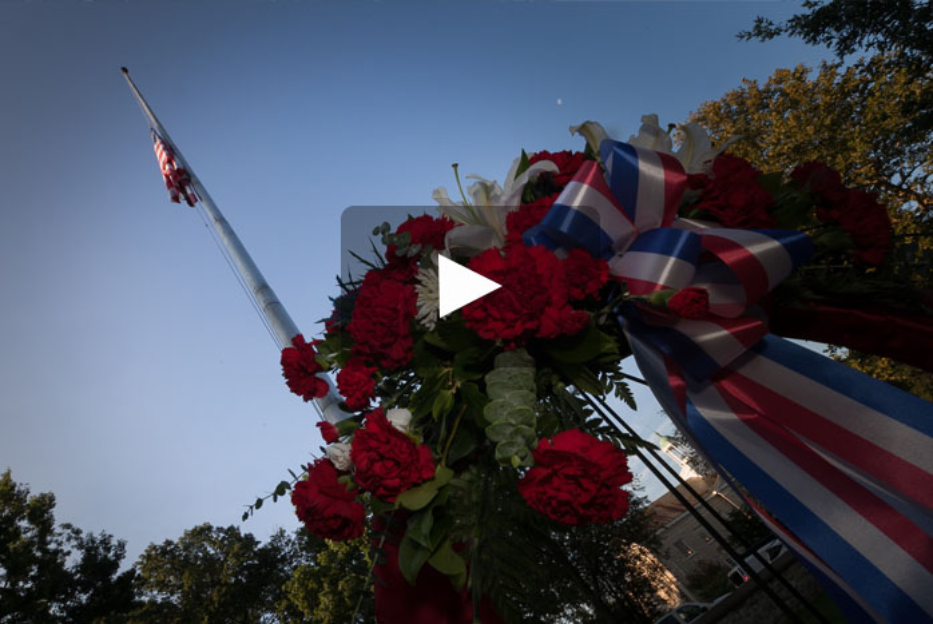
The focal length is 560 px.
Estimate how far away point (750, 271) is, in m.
0.35
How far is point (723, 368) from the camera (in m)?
0.37
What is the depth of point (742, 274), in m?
0.35
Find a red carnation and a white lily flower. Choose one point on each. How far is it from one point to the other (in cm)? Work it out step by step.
Red carnation: pixel (523, 297), depth ≈ 34.4 cm
White lily flower: pixel (663, 142), depth ≈ 40.5 cm
Difference across the image ≈ 15.7 cm
Depth difference = 40.5 - 34.4 = 6.1 cm
Total distance = √(difference across the image² + depth difference²) = √(15.7² + 6.1²) = 16.8 cm
